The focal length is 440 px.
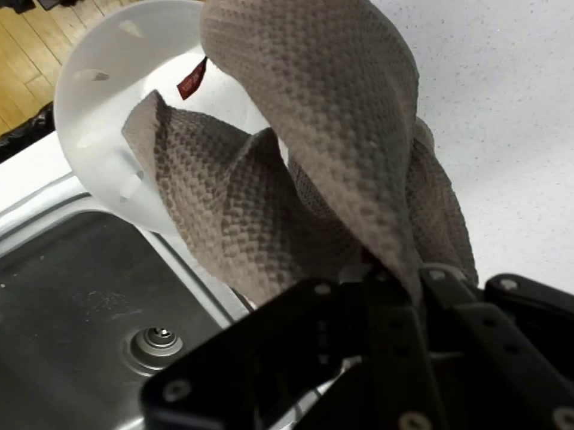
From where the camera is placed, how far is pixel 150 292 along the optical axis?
2.264 ft

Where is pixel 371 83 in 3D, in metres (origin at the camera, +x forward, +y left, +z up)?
(0.145, -0.028, 0.044)

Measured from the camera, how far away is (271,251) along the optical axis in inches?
5.90

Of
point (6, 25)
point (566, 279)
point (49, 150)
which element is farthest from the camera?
point (6, 25)

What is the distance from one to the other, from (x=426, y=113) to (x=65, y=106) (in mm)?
347

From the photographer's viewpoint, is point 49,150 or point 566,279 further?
point 566,279

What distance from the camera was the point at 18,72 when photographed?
123.1 centimetres

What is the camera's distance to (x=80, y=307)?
0.690 meters

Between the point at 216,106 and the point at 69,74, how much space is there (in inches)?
5.50

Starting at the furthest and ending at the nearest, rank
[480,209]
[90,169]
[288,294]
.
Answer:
[480,209]
[90,169]
[288,294]

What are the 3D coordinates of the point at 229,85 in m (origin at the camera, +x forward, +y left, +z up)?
(0.435, 0.056, 0.129)

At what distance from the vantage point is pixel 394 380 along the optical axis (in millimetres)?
78

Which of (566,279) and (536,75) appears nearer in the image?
(536,75)

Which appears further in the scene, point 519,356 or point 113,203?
point 113,203

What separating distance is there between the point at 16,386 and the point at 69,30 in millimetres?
928

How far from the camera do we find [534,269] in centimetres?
57.4

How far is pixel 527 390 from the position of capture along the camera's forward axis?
0.242 feet

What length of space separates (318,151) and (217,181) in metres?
0.044

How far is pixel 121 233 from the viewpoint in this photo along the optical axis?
2.084 ft

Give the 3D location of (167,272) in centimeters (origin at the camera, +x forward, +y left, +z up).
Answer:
(67.5, 18.2, -8.8)

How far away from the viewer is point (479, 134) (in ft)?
1.582

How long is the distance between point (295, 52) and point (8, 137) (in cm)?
81.7

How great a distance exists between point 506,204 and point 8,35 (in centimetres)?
129.5
